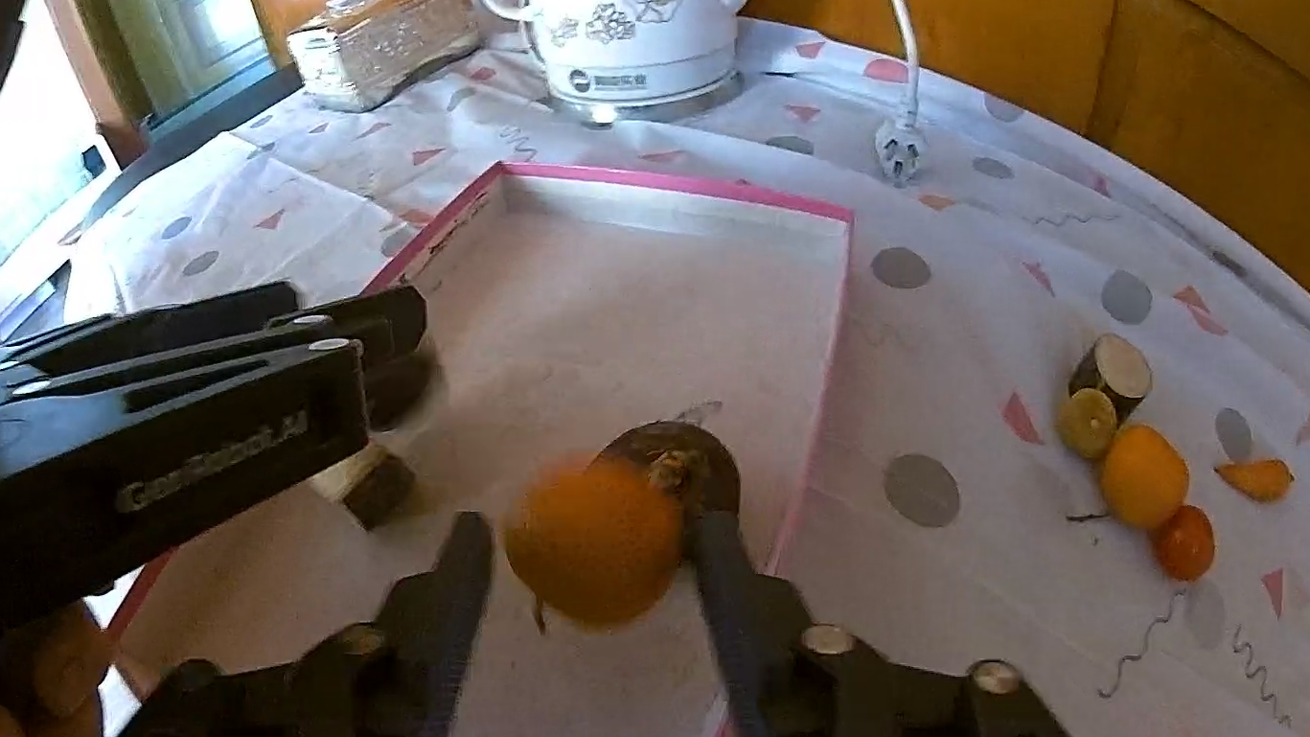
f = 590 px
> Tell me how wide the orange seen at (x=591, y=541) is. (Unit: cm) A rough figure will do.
3 centimeters.
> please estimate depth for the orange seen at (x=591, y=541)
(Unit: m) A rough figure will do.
0.11 meters.
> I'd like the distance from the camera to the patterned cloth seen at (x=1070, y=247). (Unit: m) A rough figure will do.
0.24 meters.
